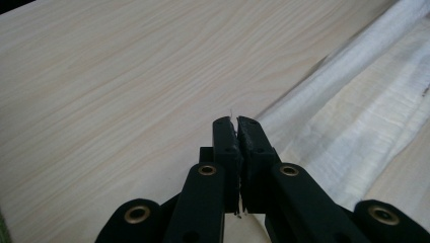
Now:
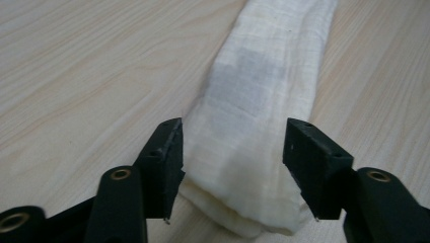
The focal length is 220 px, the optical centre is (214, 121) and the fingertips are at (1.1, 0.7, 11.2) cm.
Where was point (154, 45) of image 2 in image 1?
[236, 97]
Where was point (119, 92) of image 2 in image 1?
[207, 138]
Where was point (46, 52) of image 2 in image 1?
[150, 99]
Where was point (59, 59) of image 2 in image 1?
[160, 106]
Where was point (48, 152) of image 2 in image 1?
[152, 185]
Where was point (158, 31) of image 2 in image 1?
[239, 85]
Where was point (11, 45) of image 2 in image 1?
[126, 93]
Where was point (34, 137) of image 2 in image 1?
[142, 171]
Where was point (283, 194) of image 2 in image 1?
out of view
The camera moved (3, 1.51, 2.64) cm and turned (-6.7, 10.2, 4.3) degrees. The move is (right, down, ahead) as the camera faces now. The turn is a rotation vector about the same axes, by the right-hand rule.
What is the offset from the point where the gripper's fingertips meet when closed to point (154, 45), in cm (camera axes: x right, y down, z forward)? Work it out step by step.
Match in image 1: (236, 97)
Lens distortion: small
Without the rotation = (236, 97) rotated by (6.7, -10.2, -4.3) degrees = (194, 70)
Shift in x = 194 − 154 = 40 px
Pixels from centre = 194 − 214 = -20 px
Depth = (focal length × move right − pixels from centre × move ahead) / shift = (220 × 3 − (-20) × 2.64) / 40 = (660 − (-52.8)) / 40 = 712.8 / 40 = 17.8 cm
Right of the camera = (x − centre x) × depth / focal length = (154 − 214) × 17.8 / 220 = -4.9 cm
Down from the camera = (y − centre y) × depth / focal length = (45 − 121) × 17.8 / 220 = -6.1 cm
Offset = (right, down, depth) − fingertips = (-4.9, -6.1, 17.8) − (1.1, 0.7, 11.2) = (-6.0, -6.8, 6.6) cm
Between the fingers? no
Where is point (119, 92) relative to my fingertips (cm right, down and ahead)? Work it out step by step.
Match in image 1: (207, 138)
Lens distortion: small
Without the rotation = (207, 138) rotated by (6.7, -10.2, -4.3) degrees = (168, 114)
Shift in x = 168 − 119 = 49 px
Pixels from centre = 168 − 214 = -46 px
Depth = (focal length × move right − pixels from centre × move ahead) / shift = (220 × 3 − (-46) × 2.64) / 49 = (660 − (-121.44)) / 49 = 781.44 / 49 = 15.9 cm
Right of the camera = (x − centre x) × depth / focal length = (119 − 214) × 15.9 / 220 = -6.9 cm
Down from the camera = (y − centre y) × depth / focal length = (92 − 121) × 15.9 / 220 = -2.1 cm
Offset = (right, down, depth) − fingertips = (-6.9, -2.1, 15.9) − (1.1, 0.7, 11.2) = (-8.0, -2.8, 4.7) cm
Between the fingers? no
